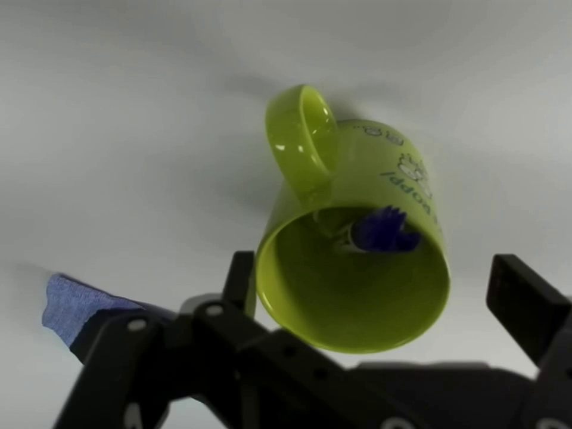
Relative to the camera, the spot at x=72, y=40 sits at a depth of 254 millimetres.
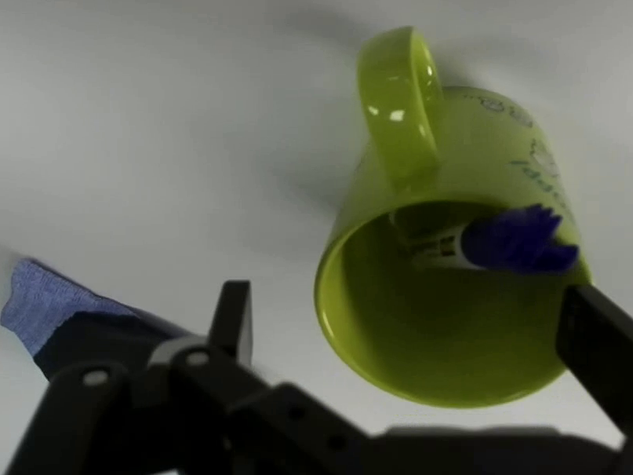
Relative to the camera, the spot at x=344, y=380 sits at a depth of 357 millimetres.
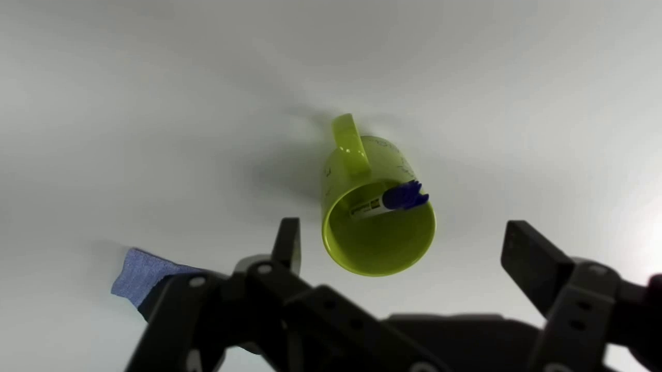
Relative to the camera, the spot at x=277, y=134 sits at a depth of 351 millimetres.
